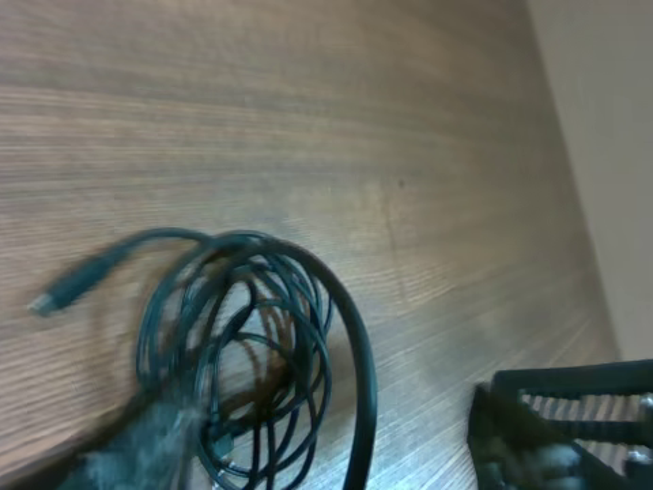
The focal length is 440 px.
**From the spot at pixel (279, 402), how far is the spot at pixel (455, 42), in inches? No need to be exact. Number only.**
16

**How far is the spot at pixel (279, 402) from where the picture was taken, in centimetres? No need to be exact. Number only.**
24

